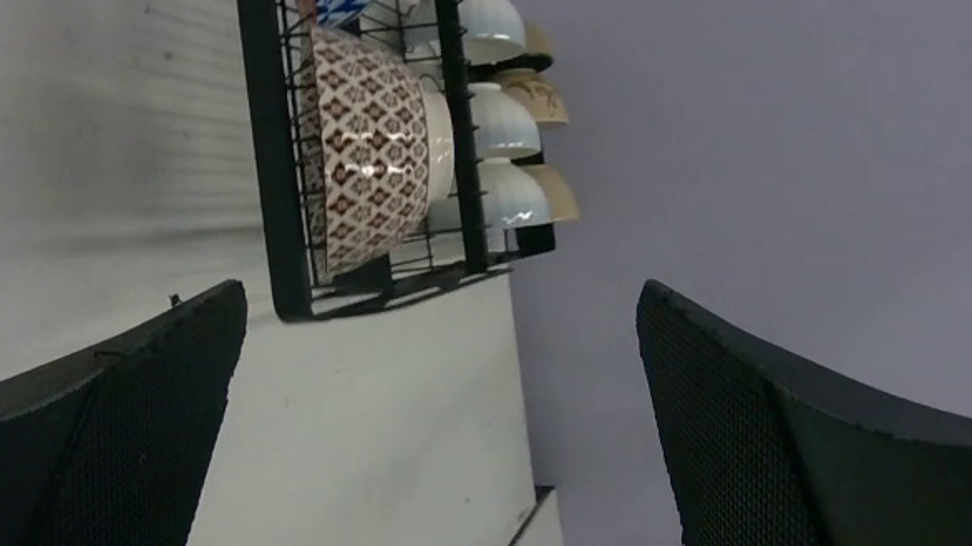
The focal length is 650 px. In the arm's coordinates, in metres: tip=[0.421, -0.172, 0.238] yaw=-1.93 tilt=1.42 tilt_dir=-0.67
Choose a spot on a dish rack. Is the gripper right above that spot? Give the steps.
Dish rack: at (470, 261)
Spot straight below the gripper: left of the picture
Gap right in the picture ≈ 0.250 m
Gap up in the picture ≈ 0.105 m
Picture right, in the arm's axes = (cos(yaw), sin(yaw)) = (cos(-1.93), sin(-1.93)) = (-0.352, -0.936)
Picture up, in the arm's axes = (-sin(yaw), cos(yaw)) = (0.936, -0.352)
Move = gap right * picture right + gap up * picture up = 0.250 * (-0.352, -0.936) + 0.105 * (0.936, -0.352) = (0.010, -0.271) m
New position = tip + move = (0.421, -0.172) + (0.010, -0.271) = (0.431, -0.443) m
Distance to move = sqrt(0.010^2 + (-0.271)^2) = 0.271 m
Lined up (within 0.02 m)? 0.271 >= 0.02, so no
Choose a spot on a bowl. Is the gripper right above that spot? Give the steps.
Bowl: at (508, 133)
Spot straight below the gripper: left of the picture
Gap right in the picture ≈ 0.334 m
Gap up in the picture ≈ 0.246 m
Picture right, in the arm's axes = (cos(yaw), sin(yaw)) = (cos(-1.93), sin(-1.93)) = (-0.352, -0.936)
Picture up, in the arm's axes = (-sin(yaw), cos(yaw)) = (0.936, -0.352)
Move = gap right * picture right + gap up * picture up = 0.334 * (-0.352, -0.936) + 0.246 * (0.936, -0.352) = (0.113, -0.399) m
New position = tip + move = (0.421, -0.172) + (0.113, -0.399) = (0.534, -0.571) m
Distance to move = sqrt(0.113^2 + (-0.399)^2) = 0.415 m
Lined up (within 0.02 m)? 0.415 >= 0.02, so no
